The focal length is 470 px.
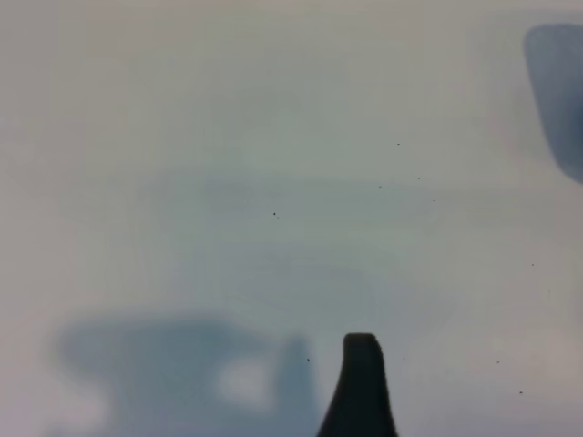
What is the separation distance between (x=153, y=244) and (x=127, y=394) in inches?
3.71

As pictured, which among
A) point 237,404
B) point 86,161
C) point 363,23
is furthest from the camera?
point 363,23

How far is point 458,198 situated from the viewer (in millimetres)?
341

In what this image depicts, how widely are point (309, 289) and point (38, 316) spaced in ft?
0.52

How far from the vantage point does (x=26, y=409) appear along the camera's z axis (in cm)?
24.8

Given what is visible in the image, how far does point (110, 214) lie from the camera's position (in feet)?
1.05

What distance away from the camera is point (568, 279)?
0.30 meters

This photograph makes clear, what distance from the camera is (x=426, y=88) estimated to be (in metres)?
0.41

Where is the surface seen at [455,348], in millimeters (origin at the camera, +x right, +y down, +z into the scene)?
(91, 82, 275)

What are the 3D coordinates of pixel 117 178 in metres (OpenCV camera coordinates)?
(-0.129, -0.020, 0.339)

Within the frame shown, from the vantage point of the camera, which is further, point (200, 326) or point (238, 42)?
point (238, 42)

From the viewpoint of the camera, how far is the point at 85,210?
32.2 cm

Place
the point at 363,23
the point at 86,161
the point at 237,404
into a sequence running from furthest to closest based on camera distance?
the point at 363,23, the point at 86,161, the point at 237,404

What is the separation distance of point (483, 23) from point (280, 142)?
0.857 ft

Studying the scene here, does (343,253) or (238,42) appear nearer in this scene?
(343,253)

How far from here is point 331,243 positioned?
31.4 cm

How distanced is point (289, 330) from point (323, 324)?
21 mm

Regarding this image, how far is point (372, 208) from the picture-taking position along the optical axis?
13.09 inches

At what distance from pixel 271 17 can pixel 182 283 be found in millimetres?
291

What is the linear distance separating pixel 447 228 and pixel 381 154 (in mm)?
78

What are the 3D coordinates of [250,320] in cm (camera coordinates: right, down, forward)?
(-2.8, 6.8, 28.1)

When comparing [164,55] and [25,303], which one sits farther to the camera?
[164,55]

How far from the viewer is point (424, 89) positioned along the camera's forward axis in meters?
0.41
